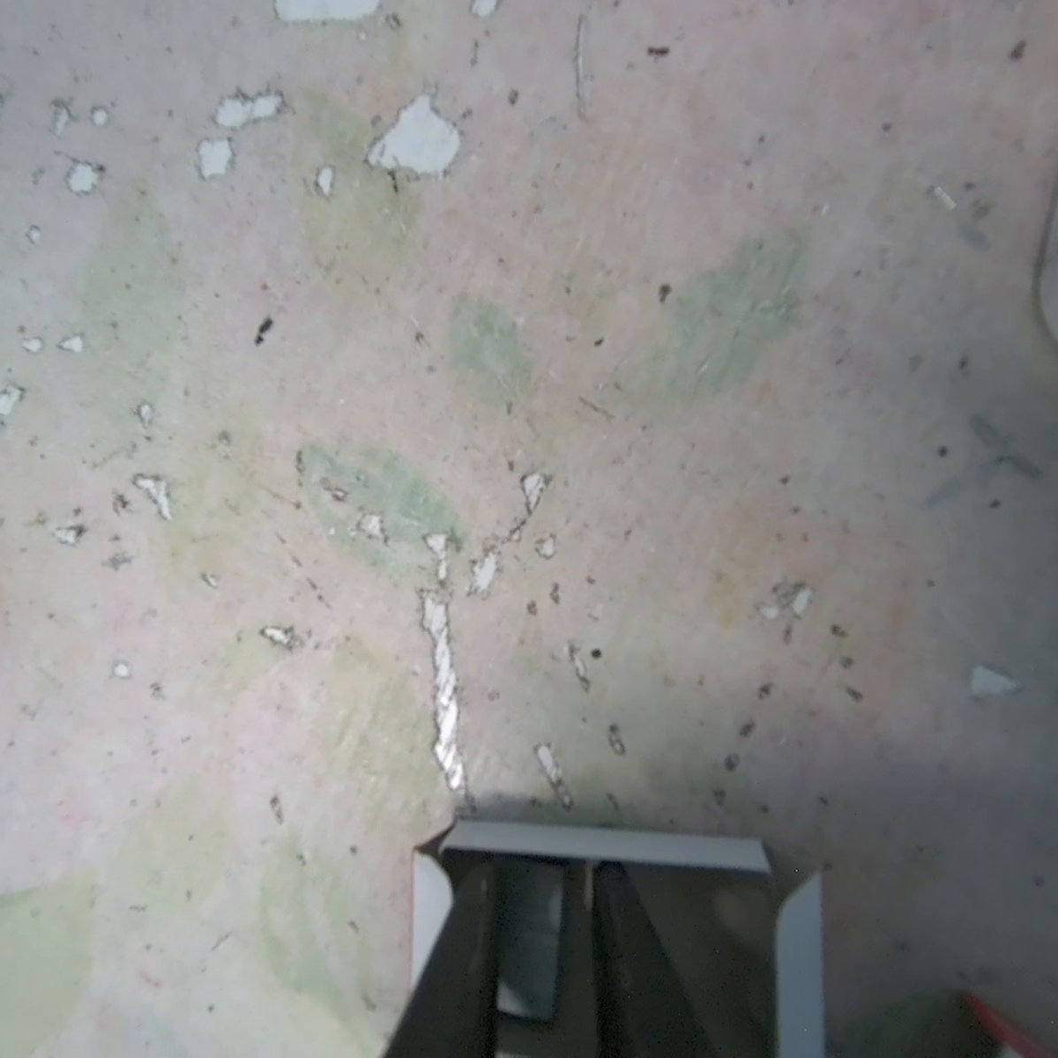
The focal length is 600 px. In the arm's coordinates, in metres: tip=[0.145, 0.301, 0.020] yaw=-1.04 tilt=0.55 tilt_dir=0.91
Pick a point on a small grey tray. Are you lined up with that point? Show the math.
Small grey tray: pixel (600, 843)
Where the gripper would land: (530, 895)
Error right in the picture ≈ 0.010 m
Error up in the picture ≈ 0.008 m
Picture right, in the arm's axes = (cos(yaw), sin(yaw)) = (cos(-1.04), sin(-1.04)) = (0.506, -0.862)
Picture up, in the arm's axes = (-sin(yaw), cos(yaw)) = (0.862, 0.506)
Move = error right * picture right + error up * picture up = 0.010 * (0.506, -0.862) + 0.008 * (0.862, 0.506) = (0.012, -0.005) m
Goal = tip + move = (0.145, 0.301) + (0.012, -0.005) = (0.157, 0.296) m
Length of the move = sqrt(0.012^2 + (-0.005)^2) = 0.013 m
Lined up (within 0.02 m)? 0.013 < 0.02, so yes
